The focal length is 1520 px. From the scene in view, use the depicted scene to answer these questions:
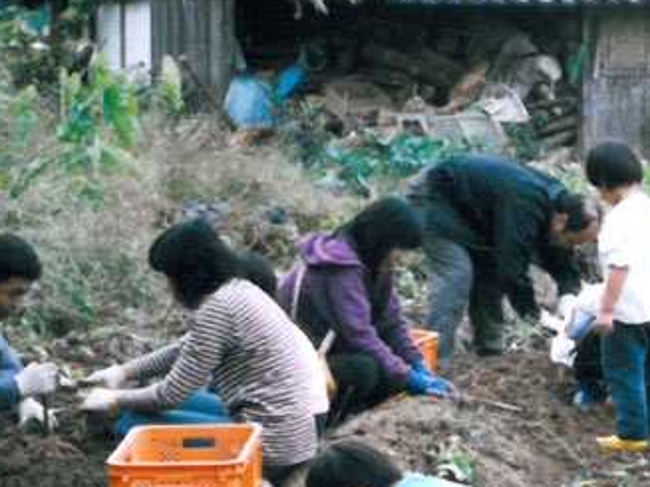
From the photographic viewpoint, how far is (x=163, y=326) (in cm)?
864

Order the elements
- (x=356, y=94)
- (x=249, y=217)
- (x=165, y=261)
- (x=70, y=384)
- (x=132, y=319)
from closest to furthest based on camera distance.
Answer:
(x=165, y=261), (x=70, y=384), (x=132, y=319), (x=249, y=217), (x=356, y=94)

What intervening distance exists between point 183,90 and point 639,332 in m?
11.3

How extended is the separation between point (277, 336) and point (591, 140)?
12700 millimetres

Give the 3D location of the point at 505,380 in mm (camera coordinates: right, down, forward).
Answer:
(978, 744, 8276)

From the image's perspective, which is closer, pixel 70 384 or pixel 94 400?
pixel 94 400

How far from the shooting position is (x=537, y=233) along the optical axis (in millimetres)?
8209

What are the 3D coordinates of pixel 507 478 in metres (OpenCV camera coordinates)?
(0.77, 0.99, 6.43)

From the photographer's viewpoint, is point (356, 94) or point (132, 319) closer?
point (132, 319)

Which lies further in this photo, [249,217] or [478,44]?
[478,44]

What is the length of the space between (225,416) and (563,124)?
1252cm

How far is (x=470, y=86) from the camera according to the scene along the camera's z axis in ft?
57.3

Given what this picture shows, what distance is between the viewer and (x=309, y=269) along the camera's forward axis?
6.99m

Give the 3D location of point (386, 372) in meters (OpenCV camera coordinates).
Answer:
(0.28, 0.60, 7.05)

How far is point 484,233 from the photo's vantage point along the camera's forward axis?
27.3ft

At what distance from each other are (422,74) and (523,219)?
969 centimetres

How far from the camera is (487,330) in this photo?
8.89m

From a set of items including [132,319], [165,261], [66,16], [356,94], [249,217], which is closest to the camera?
[165,261]

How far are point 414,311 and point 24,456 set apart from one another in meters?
4.29

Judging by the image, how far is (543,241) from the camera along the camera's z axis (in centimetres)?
826

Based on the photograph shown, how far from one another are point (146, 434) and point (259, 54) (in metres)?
12.6

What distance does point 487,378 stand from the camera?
8335 millimetres

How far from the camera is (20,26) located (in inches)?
752
